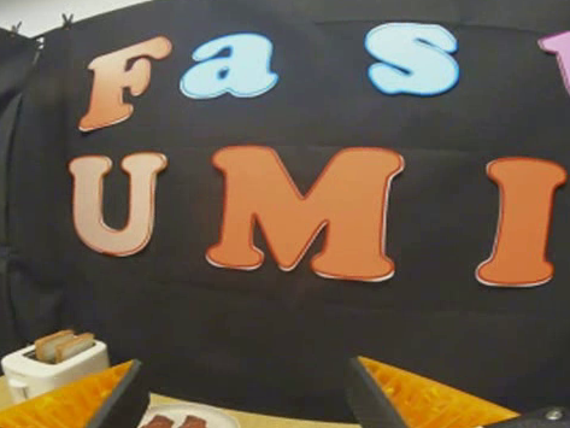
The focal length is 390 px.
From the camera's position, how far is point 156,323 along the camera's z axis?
0.80 m

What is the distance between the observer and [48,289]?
88.4cm

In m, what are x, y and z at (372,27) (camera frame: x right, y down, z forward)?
(0.186, -0.427, 0.698)

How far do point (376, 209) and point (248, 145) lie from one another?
28.1 centimetres

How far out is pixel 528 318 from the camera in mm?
610

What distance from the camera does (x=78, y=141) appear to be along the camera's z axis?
2.904ft

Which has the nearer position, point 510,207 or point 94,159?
point 510,207

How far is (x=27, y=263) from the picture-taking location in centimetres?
87.6

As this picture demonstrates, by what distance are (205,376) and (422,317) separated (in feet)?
1.53

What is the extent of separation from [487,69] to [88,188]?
36.36 inches

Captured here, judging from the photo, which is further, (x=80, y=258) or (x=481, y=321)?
(x=80, y=258)

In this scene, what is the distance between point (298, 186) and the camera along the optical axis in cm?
73.0

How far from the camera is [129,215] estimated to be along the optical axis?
2.725 ft

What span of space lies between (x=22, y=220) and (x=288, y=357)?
2.586 ft

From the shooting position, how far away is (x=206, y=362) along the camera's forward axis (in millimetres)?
766

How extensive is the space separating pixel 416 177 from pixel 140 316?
66.6 centimetres

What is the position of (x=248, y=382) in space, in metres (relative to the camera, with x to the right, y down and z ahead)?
(-0.067, 0.396, 0.740)

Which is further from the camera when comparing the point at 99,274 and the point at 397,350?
the point at 99,274

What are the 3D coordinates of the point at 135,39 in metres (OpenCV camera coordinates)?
(-0.358, -0.508, 0.848)

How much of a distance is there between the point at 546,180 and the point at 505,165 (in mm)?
90

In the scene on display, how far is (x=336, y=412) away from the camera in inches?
27.03
